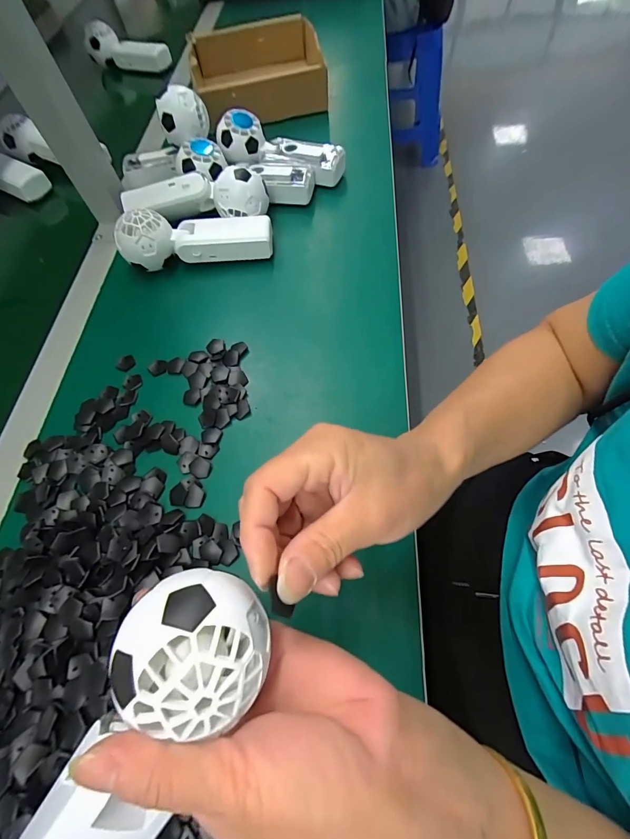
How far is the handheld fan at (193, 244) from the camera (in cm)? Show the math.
Edge pixels: (114, 239), (273, 239)
Actual size ≈ 17.9 cm
Size in the image = 273 - 114 = 159 px
Focal length ≈ 370 px
Distance from the camera = focal length × actual size / size in the image = 370 × 17.9 / 159 = 41.7 cm
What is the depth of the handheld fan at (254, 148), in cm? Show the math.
Edge pixels: (216, 128), (342, 177)
Actual size ≈ 17.2 cm
Size in the image = √((342 - 216)² + (177 - 128)²) = 135 px
Distance from the camera = focal length × actual size / size in the image = 370 × 17.2 / 135 = 47.1 cm
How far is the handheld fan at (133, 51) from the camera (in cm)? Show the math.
Edge pixels: (83, 34), (171, 66)
Actual size ≈ 17.3 cm
Size in the image = √((171 - 83)² + (66 - 34)²) = 94 px
Distance from the camera = focal length × actual size / size in the image = 370 × 17.3 / 94 = 68.1 cm
